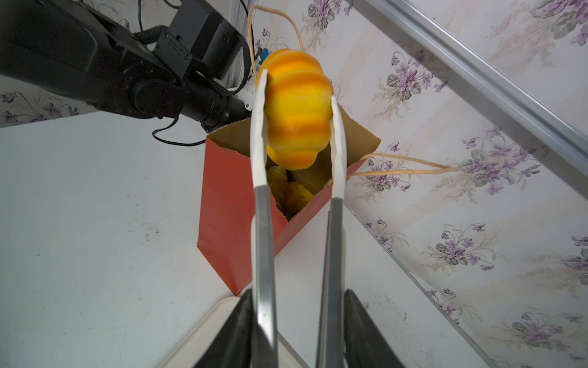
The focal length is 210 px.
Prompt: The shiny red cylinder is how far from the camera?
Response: I don't see a shiny red cylinder.

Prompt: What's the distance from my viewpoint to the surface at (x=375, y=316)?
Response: It's roughly 45.1 cm from the lens.

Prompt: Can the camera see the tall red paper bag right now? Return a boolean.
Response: true

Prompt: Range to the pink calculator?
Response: I can't find the pink calculator in this picture.

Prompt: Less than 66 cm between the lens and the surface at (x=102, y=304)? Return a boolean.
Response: true

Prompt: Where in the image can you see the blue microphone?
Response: I can't see the blue microphone here.

